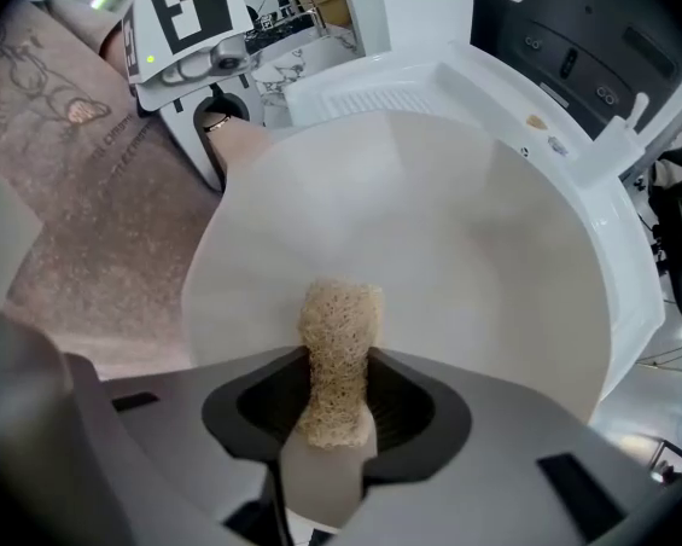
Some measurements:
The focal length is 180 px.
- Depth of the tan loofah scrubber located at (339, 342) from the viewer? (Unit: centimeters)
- approx. 9.9 cm
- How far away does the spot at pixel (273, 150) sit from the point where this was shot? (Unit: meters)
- approx. 0.126 m
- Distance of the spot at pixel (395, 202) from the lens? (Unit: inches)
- approx. 7.5 in
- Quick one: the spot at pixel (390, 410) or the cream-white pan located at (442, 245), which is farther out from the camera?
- the cream-white pan located at (442, 245)
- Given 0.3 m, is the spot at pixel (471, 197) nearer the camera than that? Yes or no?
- yes
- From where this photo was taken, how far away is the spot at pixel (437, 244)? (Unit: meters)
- approx. 0.173 m
